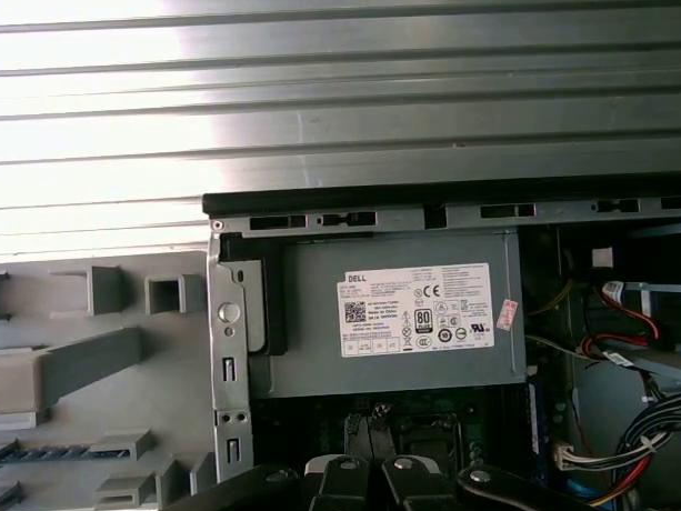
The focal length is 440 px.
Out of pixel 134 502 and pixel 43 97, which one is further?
pixel 43 97

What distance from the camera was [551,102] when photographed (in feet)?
1.273

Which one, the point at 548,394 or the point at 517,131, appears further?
the point at 517,131

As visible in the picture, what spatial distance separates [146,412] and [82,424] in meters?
0.054

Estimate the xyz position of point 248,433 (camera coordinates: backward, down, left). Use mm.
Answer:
(-204, 83, 43)

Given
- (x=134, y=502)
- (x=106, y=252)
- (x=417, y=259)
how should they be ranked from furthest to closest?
(x=106, y=252) → (x=134, y=502) → (x=417, y=259)

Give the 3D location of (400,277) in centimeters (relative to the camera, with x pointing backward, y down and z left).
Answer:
(-22.2, 1.1, -3.0)

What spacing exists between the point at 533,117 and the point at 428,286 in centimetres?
24.9

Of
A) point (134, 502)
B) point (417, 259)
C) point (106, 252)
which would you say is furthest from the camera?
point (106, 252)

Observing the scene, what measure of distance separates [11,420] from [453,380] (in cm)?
35.7

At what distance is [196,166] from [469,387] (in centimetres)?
28.6

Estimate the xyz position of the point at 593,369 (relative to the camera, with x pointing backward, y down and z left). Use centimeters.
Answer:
(-37.0, 9.7, -21.5)

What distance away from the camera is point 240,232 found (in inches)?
8.33

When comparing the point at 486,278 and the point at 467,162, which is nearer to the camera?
the point at 486,278

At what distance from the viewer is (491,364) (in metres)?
0.221

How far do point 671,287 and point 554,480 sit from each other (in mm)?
175

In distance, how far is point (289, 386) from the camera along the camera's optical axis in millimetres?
218

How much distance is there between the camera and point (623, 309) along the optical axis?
30.3cm

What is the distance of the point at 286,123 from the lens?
0.383m

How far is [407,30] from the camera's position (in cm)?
38.8

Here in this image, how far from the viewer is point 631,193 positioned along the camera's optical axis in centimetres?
21.6

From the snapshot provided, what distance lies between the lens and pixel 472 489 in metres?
0.091

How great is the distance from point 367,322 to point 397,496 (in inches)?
5.10
